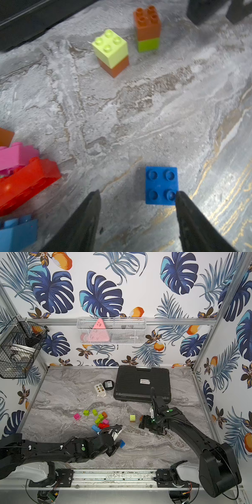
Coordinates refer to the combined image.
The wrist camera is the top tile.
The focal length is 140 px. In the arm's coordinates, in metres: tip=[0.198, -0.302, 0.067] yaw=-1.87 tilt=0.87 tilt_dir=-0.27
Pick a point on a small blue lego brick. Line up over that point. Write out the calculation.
Small blue lego brick: pixel (161, 185)
Going straight down, the gripper lands at: (139, 193)
Offset right in the image ≈ 0.022 m
Offset up in the image ≈ 0.008 m
Image right, in the arm's axes = (cos(yaw), sin(yaw)) = (cos(-1.87), sin(-1.87)) = (-0.295, -0.956)
Image up, in the arm's axes = (-sin(yaw), cos(yaw)) = (0.956, -0.295)
Move = offset right * image right + offset up * image up = 0.022 * (-0.295, -0.956) + 0.008 * (0.956, -0.295) = (0.001, -0.023) m
Goal = tip + move = (0.198, -0.302) + (0.001, -0.023) = (0.199, -0.325) m
Length of the move = sqrt(0.001^2 + (-0.023)^2) = 0.023 m
Lined up before the move (within 0.02 m)? 0.023 >= 0.02, so no
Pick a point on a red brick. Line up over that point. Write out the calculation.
Red brick: pixel (14, 188)
Going straight down, the gripper lands at: (139, 193)
Offset right in the image ≈ -0.113 m
Offset up in the image ≈ 0.005 m
Image right, in the arm's axes = (cos(yaw), sin(yaw)) = (cos(-1.87), sin(-1.87)) = (-0.295, -0.956)
Image up, in the arm's axes = (-sin(yaw), cos(yaw)) = (0.956, -0.295)
Move = offset right * image right + offset up * image up = -0.113 * (-0.295, -0.956) + 0.005 * (0.956, -0.295) = (0.038, 0.107) m
Goal = tip + move = (0.198, -0.302) + (0.038, 0.107) = (0.236, -0.195) m
Length of the move = sqrt(0.038^2 + 0.107^2) = 0.114 m
Lined up before the move (within 0.02 m)? 0.114 >= 0.02, so no
